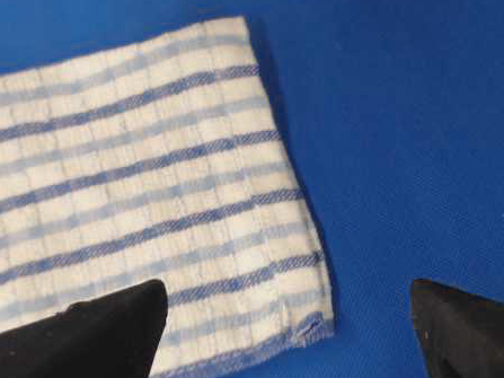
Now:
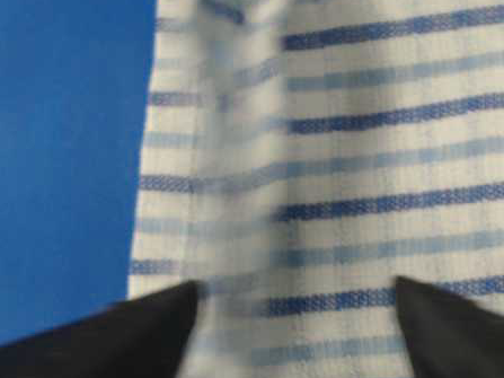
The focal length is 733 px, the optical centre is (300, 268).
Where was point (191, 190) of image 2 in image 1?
out of view
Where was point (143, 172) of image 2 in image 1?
out of view
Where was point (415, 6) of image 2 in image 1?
out of view
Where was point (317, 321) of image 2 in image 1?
out of view
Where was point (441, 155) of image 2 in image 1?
out of view
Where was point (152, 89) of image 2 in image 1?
out of view
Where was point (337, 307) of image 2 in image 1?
out of view
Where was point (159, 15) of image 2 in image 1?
out of view
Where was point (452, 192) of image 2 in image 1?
out of view
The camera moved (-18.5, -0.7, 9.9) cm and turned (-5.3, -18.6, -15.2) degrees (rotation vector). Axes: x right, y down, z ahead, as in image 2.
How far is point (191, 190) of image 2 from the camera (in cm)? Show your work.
Match in image 1: out of view, so can't triangulate
Depth by eye ≈ 21.3 cm
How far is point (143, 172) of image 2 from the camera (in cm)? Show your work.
Match in image 1: out of view, so can't triangulate
Depth by eye ≈ 21.5 cm
